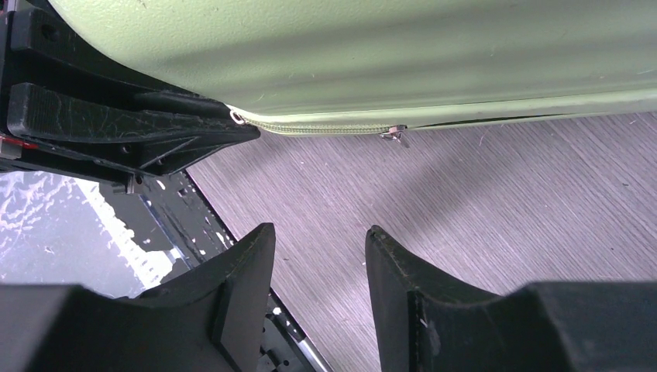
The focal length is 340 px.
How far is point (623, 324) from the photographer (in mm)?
31

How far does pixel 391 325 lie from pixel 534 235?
9.26 inches

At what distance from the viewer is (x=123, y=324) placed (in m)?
0.043

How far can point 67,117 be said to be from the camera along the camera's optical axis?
0.157 meters

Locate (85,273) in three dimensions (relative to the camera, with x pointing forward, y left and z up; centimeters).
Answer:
(40.9, 29.5, -10.2)

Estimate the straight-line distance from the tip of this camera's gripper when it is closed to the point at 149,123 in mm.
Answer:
114

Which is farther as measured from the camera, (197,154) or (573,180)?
(573,180)

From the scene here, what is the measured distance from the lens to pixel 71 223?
0.409 metres

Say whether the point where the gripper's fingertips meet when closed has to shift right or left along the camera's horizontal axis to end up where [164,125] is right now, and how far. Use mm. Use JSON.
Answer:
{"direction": "left", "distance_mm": 87}

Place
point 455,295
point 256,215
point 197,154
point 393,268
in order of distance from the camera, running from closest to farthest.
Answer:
1. point 455,295
2. point 393,268
3. point 197,154
4. point 256,215

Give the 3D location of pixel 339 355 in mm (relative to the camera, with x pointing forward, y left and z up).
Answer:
(326, -15, -162)

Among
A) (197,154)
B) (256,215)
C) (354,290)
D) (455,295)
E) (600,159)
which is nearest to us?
(455,295)

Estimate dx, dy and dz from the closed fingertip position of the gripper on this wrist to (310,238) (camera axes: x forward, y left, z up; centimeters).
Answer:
(17.6, 1.1, -2.9)

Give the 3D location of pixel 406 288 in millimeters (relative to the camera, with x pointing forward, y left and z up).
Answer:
(77, -19, -23)

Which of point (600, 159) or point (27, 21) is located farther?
point (600, 159)

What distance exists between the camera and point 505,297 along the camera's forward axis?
0.133 ft

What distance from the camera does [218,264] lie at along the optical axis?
95 millimetres

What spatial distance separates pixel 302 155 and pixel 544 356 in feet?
0.969

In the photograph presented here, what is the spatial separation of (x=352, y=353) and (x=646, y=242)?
0.256 meters

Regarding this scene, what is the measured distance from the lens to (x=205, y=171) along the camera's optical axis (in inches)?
13.93

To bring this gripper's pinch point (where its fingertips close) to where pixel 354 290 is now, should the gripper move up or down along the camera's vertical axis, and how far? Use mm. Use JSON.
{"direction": "down", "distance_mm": 77}

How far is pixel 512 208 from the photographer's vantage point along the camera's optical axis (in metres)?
0.273

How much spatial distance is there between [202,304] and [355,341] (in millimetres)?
290

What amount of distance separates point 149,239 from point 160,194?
0.054 m

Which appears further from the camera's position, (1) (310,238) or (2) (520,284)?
(1) (310,238)

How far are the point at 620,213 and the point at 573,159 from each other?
52mm

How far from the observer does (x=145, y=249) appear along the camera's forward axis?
1.249ft
